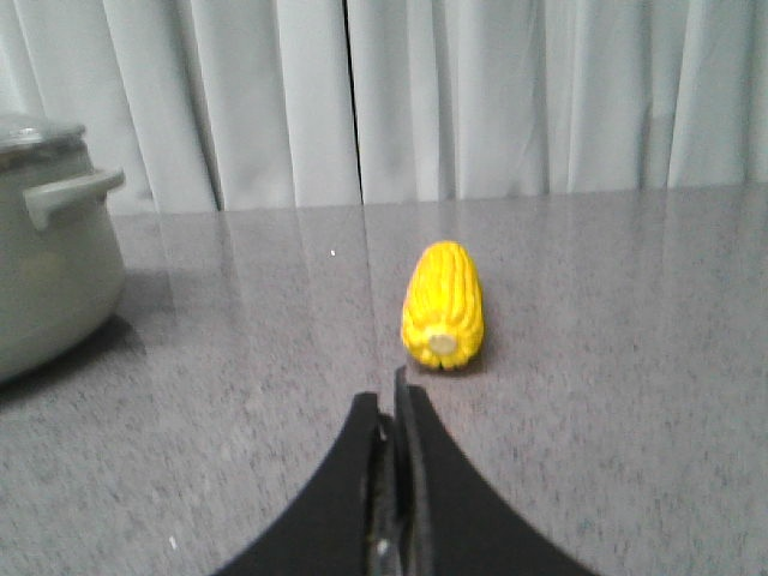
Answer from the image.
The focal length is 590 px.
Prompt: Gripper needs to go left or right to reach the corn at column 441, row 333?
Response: It's right for the corn at column 441, row 333.

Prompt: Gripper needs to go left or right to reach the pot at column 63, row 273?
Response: Left!

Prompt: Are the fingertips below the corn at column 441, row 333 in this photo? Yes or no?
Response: Yes.

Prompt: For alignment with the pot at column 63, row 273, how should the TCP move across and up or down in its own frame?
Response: The alignment correction needed for the pot at column 63, row 273 in gripper coordinates is 210 mm to the left and 64 mm down.

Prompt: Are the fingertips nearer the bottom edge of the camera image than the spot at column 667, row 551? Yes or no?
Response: No.

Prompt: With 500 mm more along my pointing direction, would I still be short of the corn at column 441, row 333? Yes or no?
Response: no

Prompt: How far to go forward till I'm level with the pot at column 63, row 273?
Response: 262 mm more.

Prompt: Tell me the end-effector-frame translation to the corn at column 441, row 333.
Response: Go 31 mm to the right, 83 mm down and 214 mm forward.

